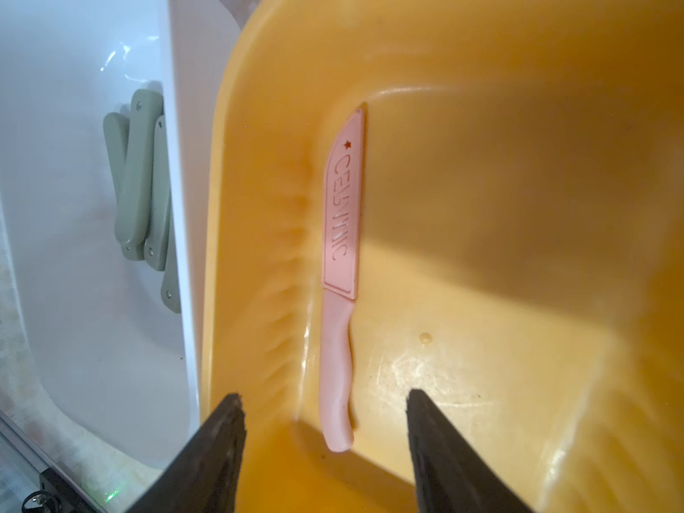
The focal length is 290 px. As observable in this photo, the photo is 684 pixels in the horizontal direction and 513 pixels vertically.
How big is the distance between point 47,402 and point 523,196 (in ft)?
1.690

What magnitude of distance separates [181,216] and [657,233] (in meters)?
0.179

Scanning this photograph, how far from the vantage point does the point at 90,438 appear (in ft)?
0.982

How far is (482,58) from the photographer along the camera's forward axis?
111mm

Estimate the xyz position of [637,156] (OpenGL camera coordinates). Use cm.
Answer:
(10.6, 3.4, -11.2)

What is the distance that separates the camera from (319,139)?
0.150 meters

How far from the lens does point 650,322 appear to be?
0.117 meters

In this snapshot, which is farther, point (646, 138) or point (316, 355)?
point (316, 355)

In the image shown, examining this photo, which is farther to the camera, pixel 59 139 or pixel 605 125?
pixel 59 139

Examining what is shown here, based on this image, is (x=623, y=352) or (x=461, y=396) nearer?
(x=623, y=352)

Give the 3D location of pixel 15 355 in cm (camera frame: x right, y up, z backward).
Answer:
(-42.3, -12.0, -33.9)

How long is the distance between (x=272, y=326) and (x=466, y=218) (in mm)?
109

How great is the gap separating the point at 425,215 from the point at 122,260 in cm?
23.8

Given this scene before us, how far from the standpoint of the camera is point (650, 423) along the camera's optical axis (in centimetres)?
11.7

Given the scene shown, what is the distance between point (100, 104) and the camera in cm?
20.3

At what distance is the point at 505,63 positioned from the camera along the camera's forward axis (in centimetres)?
11.1

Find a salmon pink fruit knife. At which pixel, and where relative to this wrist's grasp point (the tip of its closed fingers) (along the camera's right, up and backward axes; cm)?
[337, 285], offset (0.4, 3.5, -6.4)

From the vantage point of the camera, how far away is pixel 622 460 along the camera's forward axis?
122 millimetres
